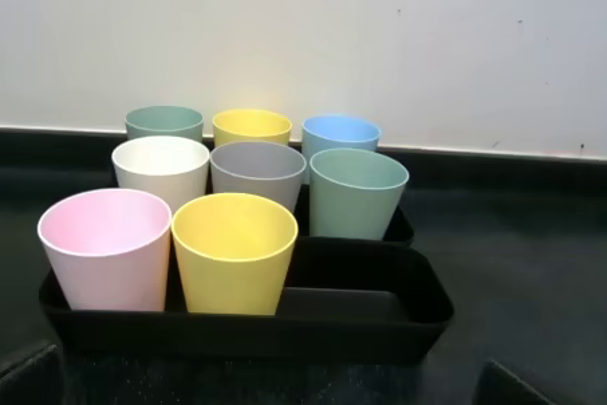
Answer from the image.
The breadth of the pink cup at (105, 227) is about 7 centimeters.
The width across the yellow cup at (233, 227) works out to 6 centimeters.
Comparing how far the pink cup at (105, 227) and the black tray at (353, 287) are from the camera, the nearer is the pink cup.
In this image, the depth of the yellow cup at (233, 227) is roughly 29 centimeters.
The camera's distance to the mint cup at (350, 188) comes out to 31 centimeters.
